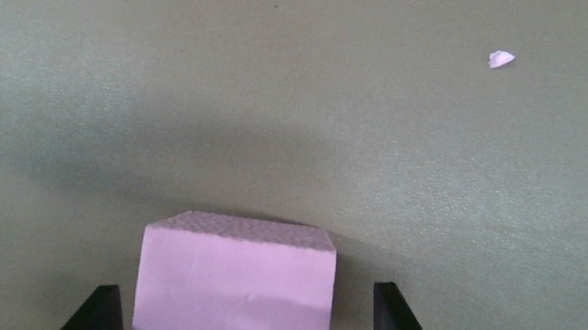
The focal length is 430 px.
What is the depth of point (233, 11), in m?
0.196
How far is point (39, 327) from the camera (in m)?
0.187
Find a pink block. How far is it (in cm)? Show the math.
Pixel: (235, 290)
Edge pixels: (135, 301), (328, 320)
Size in the image = sqrt((328 - 135)^2 + (320 - 301)^2) = 194 px
True size ≈ 5.7 cm
Distance from the camera = focal length * true size / size in the image = 430 * 5.7 / 194 = 12.6 cm
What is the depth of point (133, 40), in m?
0.197
